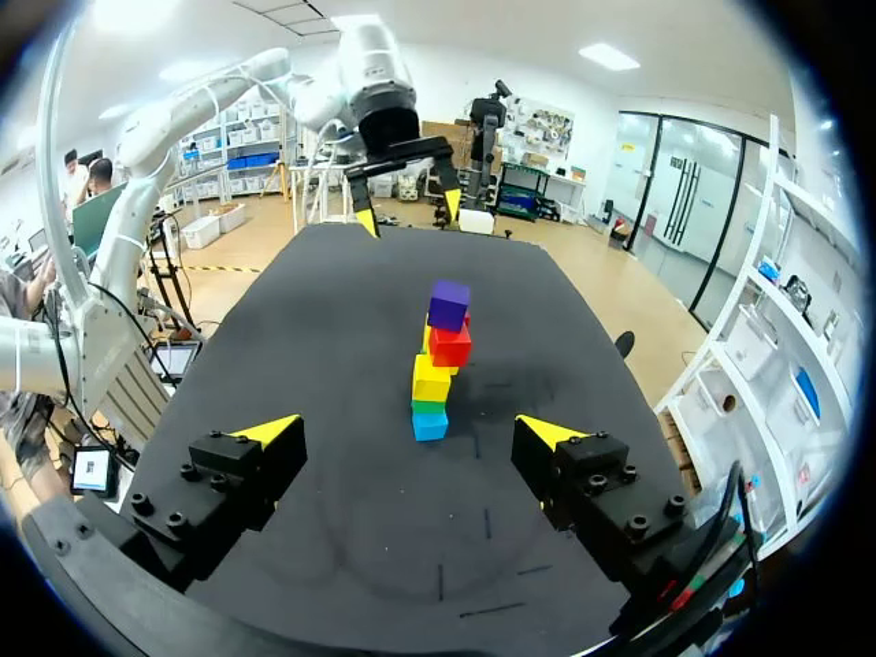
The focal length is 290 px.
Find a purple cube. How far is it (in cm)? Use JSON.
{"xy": [452, 297], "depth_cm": 23.5}
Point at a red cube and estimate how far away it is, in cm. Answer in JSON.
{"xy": [448, 348], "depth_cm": 24.0}
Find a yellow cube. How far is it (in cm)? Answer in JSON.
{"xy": [430, 379], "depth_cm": 24.3}
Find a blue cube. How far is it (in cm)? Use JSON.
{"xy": [430, 424], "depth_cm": 27.0}
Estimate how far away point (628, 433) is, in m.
0.294
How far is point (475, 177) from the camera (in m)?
2.433
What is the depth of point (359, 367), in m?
0.359
